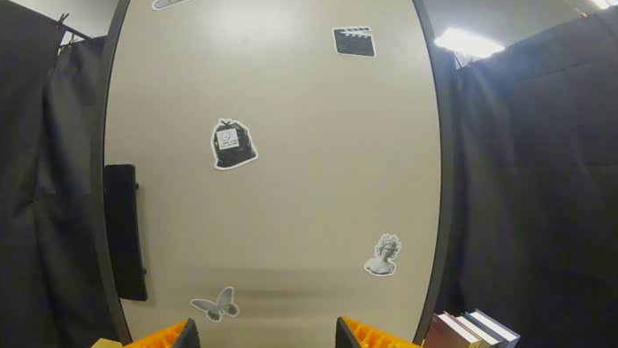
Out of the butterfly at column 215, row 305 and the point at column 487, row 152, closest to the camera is the butterfly at column 215, row 305.
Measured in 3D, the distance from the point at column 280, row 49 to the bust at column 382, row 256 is 26.0 cm.
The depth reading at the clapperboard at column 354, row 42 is 27.8 cm.
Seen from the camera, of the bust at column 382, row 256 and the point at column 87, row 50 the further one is the point at column 87, row 50.
